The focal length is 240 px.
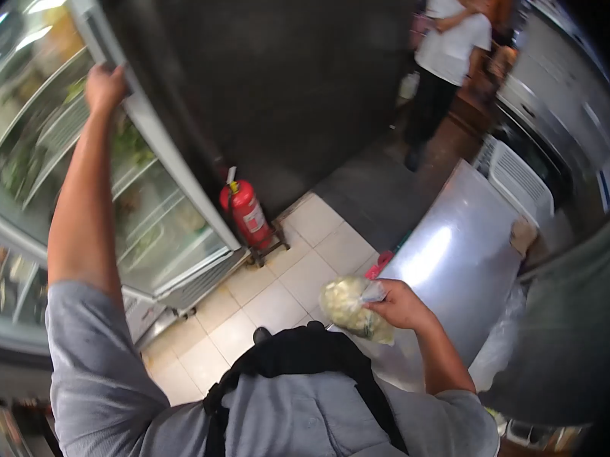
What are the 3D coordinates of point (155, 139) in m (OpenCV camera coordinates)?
(-0.327, -0.202, 0.415)

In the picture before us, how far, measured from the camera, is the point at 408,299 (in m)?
0.35

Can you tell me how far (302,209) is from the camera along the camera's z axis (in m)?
1.62

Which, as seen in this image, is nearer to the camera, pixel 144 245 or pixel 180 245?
pixel 144 245

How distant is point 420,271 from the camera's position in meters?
0.61

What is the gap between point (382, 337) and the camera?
0.46 metres

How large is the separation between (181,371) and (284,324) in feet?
2.61

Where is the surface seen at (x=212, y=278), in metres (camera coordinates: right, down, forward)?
(-0.491, 0.268, 1.158)

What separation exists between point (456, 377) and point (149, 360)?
178.5 cm

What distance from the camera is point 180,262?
1000 millimetres

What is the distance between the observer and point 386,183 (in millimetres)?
1733

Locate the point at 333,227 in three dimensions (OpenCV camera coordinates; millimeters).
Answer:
(186, -7, 1530)

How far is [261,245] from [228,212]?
454mm

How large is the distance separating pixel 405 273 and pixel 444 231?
0.20 meters

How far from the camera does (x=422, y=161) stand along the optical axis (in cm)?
177.8

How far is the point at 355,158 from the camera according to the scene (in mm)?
1763

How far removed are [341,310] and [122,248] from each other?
35.24 inches

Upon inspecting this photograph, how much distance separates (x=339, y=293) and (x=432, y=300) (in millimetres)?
378

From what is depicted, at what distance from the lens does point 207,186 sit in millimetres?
1174
